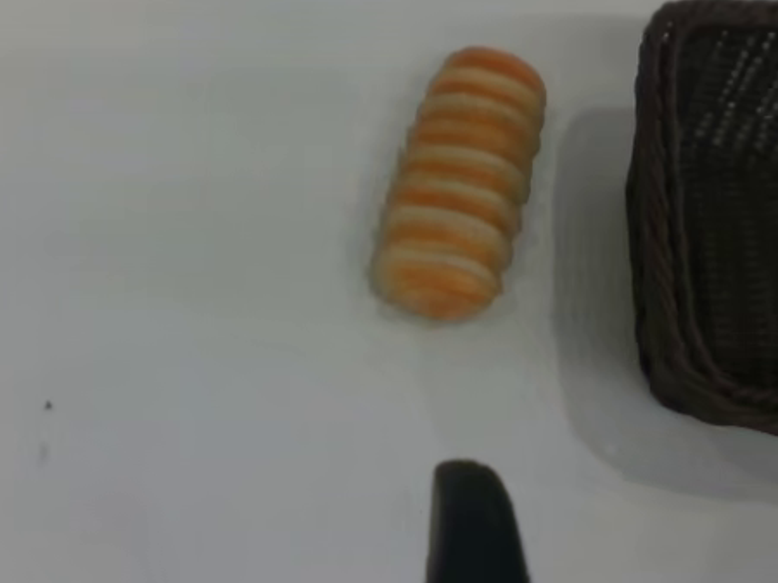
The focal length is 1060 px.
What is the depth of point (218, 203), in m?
0.531
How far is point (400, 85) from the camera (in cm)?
56.5
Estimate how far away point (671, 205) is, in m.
0.446
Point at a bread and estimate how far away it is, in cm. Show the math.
Position in the image: (460, 184)
Endpoints: (396, 165), (524, 202)
Apparent span = √((524 − 396)² + (202 − 165)²) = 133 px
True span ≈ 6.4 cm
Depth = focal length × true span / apparent span = 1060 × 6.4 / 133 = 51.0 cm
